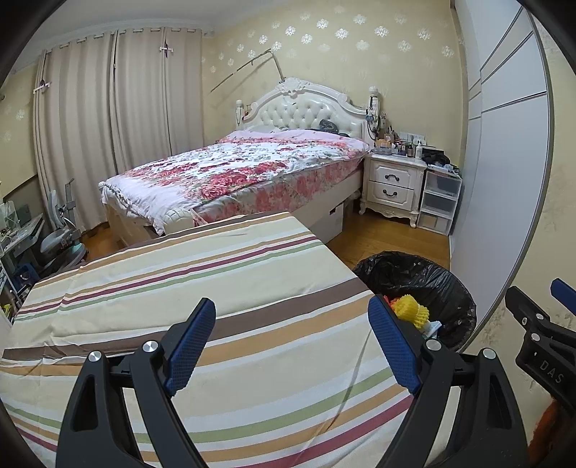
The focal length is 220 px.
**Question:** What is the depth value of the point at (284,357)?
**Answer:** Approximately 0.21 m

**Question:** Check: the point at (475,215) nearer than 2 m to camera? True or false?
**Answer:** True

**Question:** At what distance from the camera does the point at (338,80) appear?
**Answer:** Approximately 1.82 m

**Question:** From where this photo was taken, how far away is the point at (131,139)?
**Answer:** Approximately 1.98 m

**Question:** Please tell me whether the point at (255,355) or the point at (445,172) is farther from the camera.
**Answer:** The point at (445,172)

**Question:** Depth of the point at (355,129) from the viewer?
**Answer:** Approximately 1.93 m

